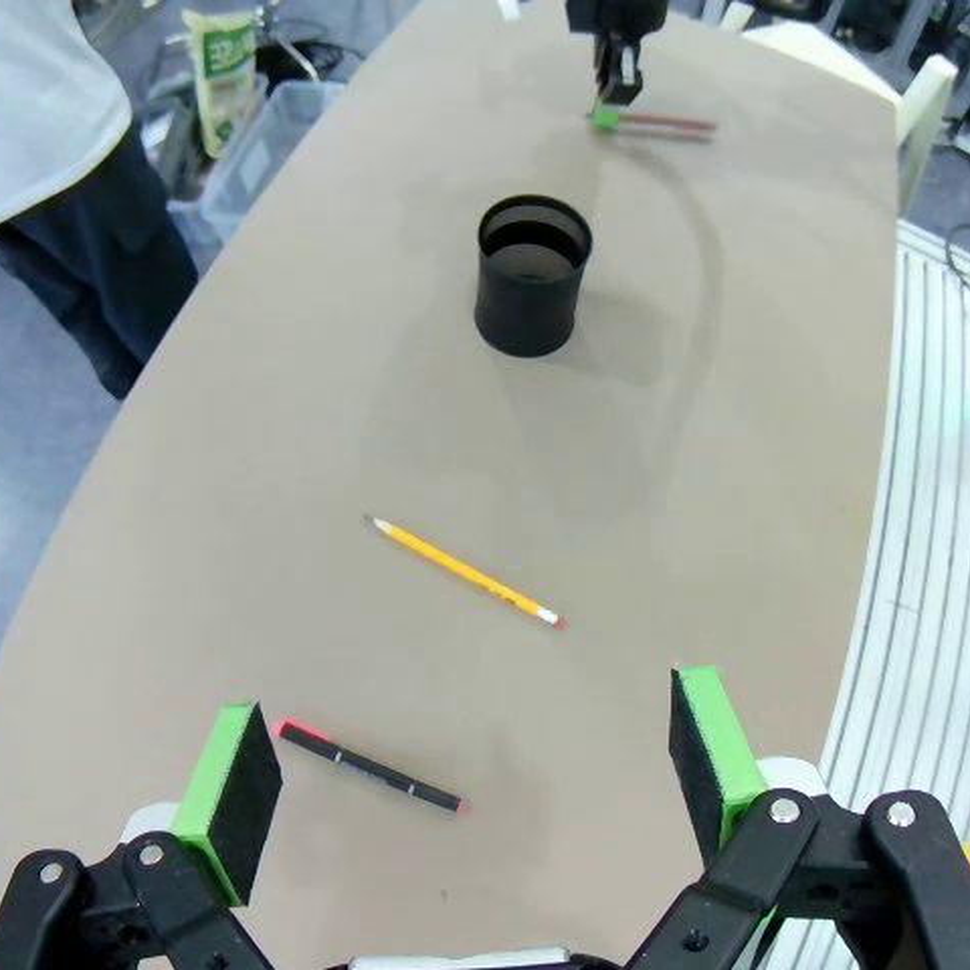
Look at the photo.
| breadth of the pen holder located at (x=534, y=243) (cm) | 7 |
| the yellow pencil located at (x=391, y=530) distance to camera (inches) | 21 |
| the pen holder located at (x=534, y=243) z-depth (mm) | 546 |
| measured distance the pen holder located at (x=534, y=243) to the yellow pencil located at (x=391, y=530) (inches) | 10 |
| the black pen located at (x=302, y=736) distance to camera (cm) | 46 |
